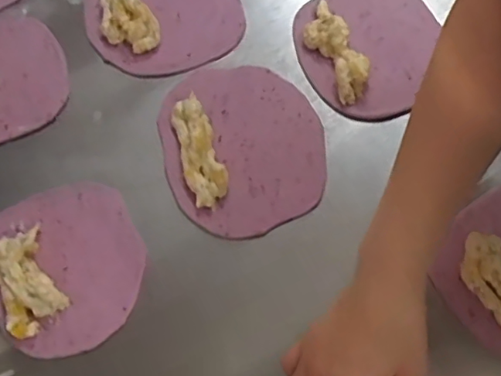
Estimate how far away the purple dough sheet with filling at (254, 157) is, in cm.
47.7
